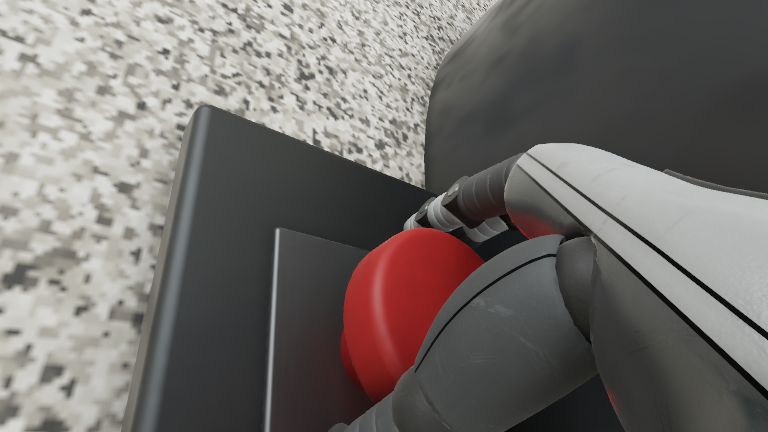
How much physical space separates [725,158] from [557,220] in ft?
0.345

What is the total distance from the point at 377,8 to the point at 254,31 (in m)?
0.151

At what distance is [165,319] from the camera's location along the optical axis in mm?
132

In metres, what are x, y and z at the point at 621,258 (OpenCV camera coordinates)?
(0.038, 0.007, 0.069)

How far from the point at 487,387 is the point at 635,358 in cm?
3.0

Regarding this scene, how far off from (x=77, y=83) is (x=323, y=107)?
12.6 centimetres

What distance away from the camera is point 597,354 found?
0.235 ft

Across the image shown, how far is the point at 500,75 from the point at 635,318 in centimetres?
23.8

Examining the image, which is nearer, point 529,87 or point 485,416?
point 485,416

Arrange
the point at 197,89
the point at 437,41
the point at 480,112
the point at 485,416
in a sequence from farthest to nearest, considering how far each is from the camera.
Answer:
the point at 437,41 > the point at 480,112 > the point at 197,89 > the point at 485,416

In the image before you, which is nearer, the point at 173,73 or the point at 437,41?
the point at 173,73

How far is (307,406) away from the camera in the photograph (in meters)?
0.142

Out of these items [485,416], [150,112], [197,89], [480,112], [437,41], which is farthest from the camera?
[437,41]

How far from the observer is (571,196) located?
3.68 inches

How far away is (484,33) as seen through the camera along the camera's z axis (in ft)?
1.099

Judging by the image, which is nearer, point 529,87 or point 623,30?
point 623,30

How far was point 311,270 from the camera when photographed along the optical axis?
0.551 ft

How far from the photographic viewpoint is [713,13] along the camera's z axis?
17.1 cm

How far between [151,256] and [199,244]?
0.027 meters

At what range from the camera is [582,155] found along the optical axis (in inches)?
4.17

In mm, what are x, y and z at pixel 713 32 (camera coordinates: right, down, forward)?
(129, -72, 168)

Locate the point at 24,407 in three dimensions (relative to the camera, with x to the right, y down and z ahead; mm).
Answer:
(-102, 54, 122)

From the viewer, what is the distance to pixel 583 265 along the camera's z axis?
7.8 centimetres
